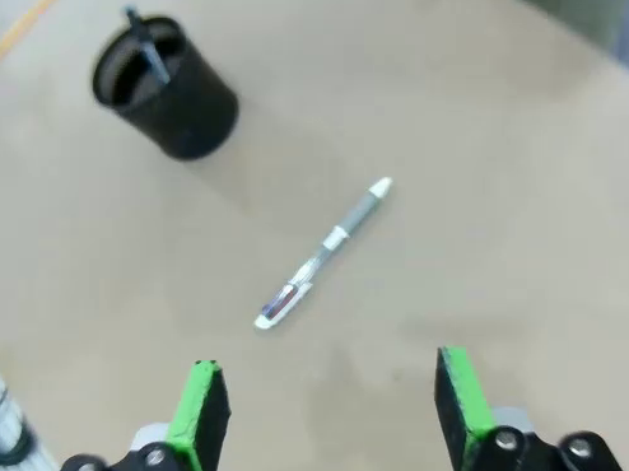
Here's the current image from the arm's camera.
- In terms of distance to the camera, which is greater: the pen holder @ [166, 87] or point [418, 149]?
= point [418, 149]
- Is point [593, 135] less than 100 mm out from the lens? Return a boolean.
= False
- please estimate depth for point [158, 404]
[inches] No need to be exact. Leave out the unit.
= 13
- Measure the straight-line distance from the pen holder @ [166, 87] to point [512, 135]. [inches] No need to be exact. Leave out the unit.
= 10
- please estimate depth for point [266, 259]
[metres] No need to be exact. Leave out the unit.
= 0.34
